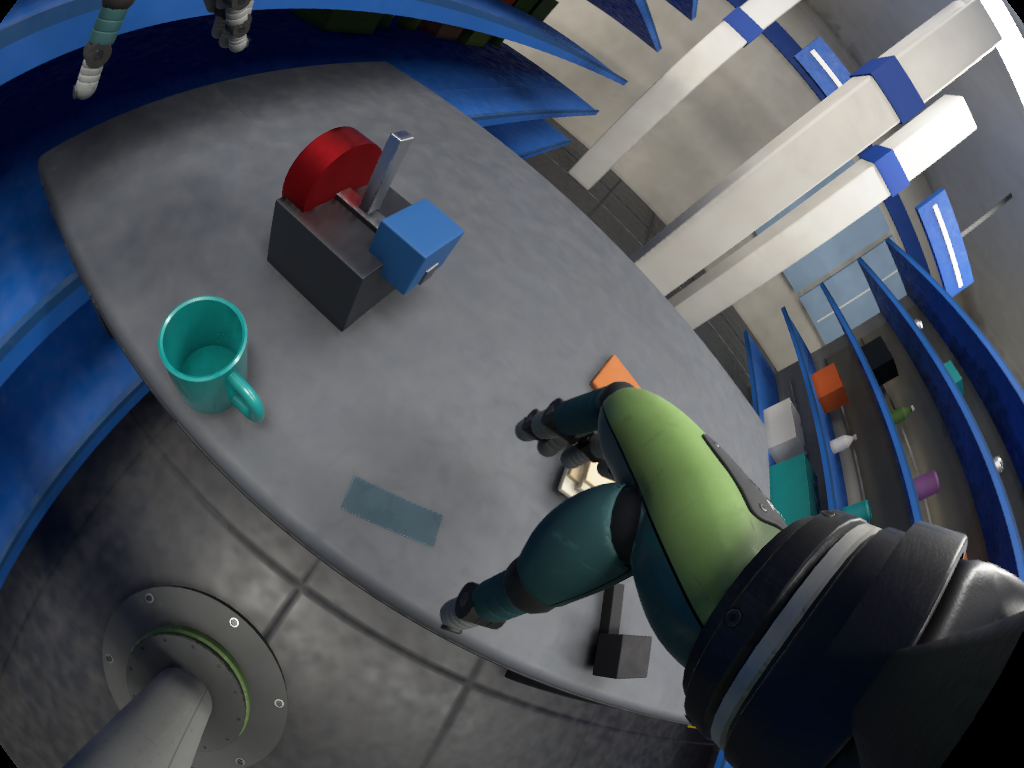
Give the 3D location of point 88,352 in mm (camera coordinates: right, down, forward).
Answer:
(-917, -68, 440)

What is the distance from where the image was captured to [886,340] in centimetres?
206.3

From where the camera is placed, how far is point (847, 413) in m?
2.132

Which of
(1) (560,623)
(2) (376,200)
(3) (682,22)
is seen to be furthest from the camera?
(3) (682,22)

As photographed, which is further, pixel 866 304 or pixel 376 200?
pixel 866 304

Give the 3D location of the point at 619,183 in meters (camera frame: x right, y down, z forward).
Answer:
(1.301, -2.427, 4.003)

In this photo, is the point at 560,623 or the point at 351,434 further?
the point at 560,623

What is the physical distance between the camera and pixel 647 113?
247.4 cm

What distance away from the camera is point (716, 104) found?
304.0 centimetres

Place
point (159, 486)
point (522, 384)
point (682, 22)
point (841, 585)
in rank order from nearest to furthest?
point (841, 585), point (522, 384), point (159, 486), point (682, 22)

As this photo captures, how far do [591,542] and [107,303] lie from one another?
0.460 meters

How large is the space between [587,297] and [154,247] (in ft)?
2.212

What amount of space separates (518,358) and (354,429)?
0.242 metres

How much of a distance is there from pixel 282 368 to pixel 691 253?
193.3 centimetres

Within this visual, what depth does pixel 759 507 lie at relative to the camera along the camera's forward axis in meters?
0.074

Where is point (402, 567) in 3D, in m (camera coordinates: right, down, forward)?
(-0.099, 0.165, 0.303)

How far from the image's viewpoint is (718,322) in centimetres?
375.2

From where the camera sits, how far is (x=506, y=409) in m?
0.452

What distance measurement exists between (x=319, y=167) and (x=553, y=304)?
0.416 meters

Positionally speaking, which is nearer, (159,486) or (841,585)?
(841,585)

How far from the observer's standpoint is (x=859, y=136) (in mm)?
916

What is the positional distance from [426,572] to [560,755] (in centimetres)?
137.5

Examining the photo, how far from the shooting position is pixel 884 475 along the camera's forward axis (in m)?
1.561
